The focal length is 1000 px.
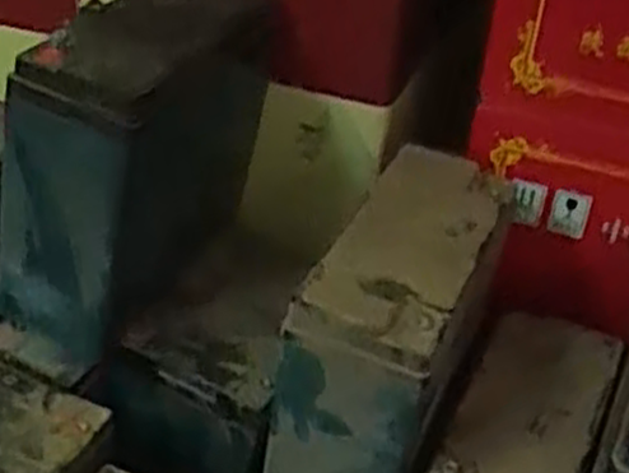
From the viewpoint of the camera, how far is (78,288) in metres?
0.55

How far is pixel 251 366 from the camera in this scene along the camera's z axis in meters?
0.57

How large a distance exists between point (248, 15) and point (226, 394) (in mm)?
215

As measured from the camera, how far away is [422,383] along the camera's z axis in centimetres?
46.7

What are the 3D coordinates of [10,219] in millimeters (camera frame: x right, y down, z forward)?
(-171, -10, 548)

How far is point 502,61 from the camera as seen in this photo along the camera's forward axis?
0.60m

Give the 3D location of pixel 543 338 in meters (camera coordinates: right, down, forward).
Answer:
(0.130, 0.059, 0.587)

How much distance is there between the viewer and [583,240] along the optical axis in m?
0.63

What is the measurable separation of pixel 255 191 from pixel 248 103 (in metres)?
0.07

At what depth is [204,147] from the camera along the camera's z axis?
56.6 centimetres

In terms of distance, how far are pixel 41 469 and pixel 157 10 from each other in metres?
0.25

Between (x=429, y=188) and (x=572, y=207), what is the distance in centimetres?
11.4

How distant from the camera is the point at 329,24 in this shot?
2.128ft

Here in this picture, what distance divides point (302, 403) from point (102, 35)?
0.22 meters

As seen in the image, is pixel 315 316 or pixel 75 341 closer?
pixel 315 316

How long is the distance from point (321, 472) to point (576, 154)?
24.5 centimetres

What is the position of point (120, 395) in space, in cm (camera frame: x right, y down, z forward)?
(-11.3, 9.3, 56.8)

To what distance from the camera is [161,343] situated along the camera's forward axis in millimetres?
569

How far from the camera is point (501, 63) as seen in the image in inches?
23.69
